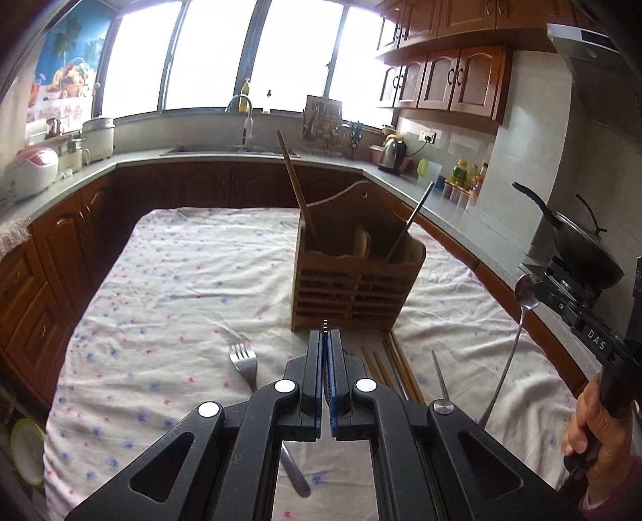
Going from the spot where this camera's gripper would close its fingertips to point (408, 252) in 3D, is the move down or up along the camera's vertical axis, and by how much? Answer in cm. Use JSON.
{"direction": "up", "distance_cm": 6.3}

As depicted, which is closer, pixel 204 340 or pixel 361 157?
pixel 204 340

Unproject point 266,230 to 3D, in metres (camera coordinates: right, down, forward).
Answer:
(-0.138, -0.101, 0.587)

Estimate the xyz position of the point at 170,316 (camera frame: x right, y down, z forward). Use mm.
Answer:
(-227, 64, 321)

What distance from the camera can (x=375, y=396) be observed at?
0.240 ft

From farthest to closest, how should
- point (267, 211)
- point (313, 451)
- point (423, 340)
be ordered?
point (267, 211) > point (423, 340) > point (313, 451)

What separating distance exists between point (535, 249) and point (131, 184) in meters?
2.09

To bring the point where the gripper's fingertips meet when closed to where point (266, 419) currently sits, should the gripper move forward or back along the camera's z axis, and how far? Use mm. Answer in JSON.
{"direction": "back", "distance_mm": 68}

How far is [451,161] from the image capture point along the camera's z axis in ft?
4.87

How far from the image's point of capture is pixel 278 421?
0.07 meters

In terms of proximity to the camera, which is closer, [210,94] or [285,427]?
[285,427]

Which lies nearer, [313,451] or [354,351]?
[313,451]

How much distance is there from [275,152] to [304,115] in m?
0.45

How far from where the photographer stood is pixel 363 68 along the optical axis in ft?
5.30

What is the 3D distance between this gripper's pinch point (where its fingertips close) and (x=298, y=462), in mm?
174

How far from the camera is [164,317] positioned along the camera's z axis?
1.036 ft

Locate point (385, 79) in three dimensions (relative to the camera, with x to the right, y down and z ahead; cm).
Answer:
(52.1, -164.6, 162.6)

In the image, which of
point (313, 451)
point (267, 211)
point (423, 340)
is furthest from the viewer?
point (267, 211)

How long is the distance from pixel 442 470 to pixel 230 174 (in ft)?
4.78

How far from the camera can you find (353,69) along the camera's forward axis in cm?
161.1

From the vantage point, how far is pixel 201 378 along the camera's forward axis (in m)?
0.26

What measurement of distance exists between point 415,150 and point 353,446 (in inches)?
83.44

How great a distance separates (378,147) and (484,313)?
1712mm

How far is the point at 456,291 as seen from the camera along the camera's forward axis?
1.759ft

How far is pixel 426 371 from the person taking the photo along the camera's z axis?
1.091 feet

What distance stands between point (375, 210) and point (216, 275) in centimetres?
28.9

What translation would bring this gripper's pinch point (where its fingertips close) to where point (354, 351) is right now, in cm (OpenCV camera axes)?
(4.3, 7.7, 21.6)
